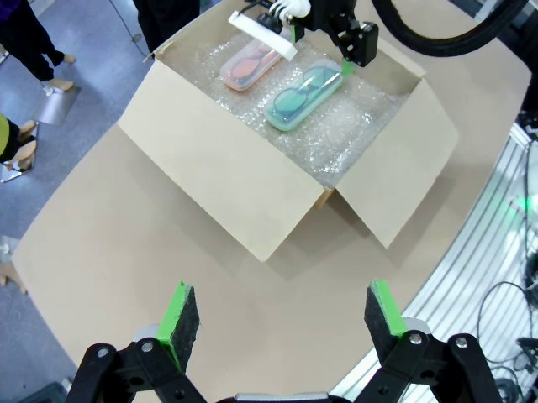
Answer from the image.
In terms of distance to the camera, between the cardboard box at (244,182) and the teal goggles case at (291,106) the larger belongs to the teal goggles case.
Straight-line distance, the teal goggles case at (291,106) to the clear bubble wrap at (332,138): 3.4 inches.
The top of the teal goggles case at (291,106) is 1.5 inches above the table.
